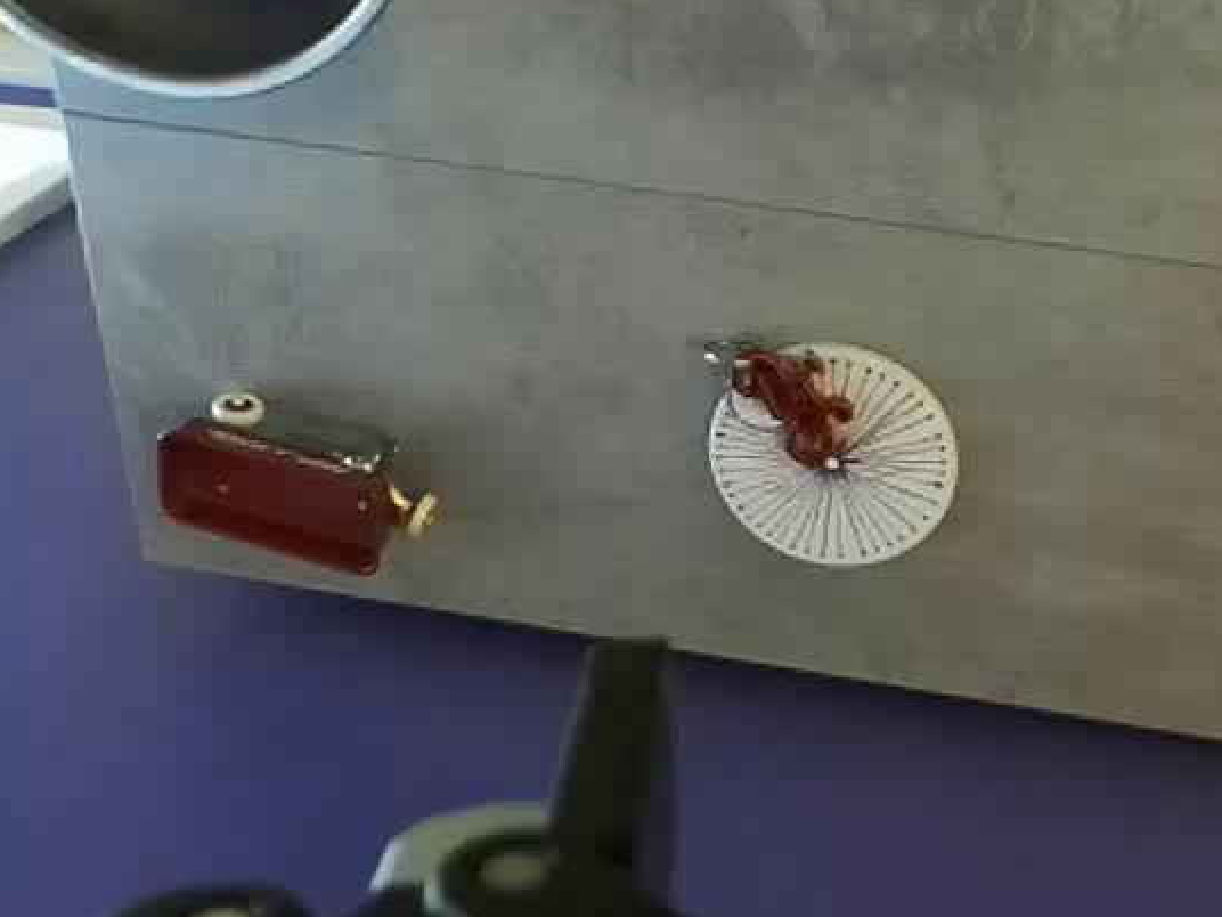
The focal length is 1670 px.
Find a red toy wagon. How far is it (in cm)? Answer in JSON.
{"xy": [272, 496], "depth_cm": 67.0}
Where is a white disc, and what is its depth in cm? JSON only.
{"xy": [842, 521], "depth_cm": 70.2}
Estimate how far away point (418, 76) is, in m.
0.64
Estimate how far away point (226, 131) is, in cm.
65.7
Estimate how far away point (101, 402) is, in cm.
91.2
